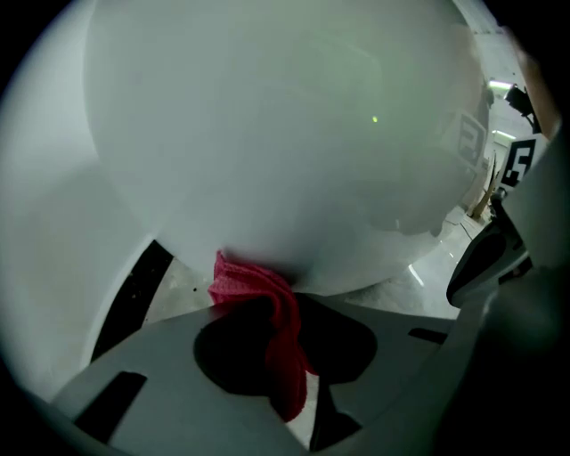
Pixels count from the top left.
Operator: I want the depth gap: how far behind pixel 170,290 is pixel 169,259?
Robot: ~7.7 cm
Operator: Based on this photo, what's the distance between pixel 169,259 and pixel 191,304?
Robot: ~19.0 cm
Operator: Please give distance of pixel 379,283 from pixel 170,290.
Robot: ~54.3 cm
Operator: What's the distance between pixel 198,304 and pixel 182,301?
Robot: ~4.7 cm
Operator: How far does the camera sit from pixel 379,283?
Robot: ~29.0 cm
Operator: please estimate depth for pixel 191,304
Robot: ~25.4 cm
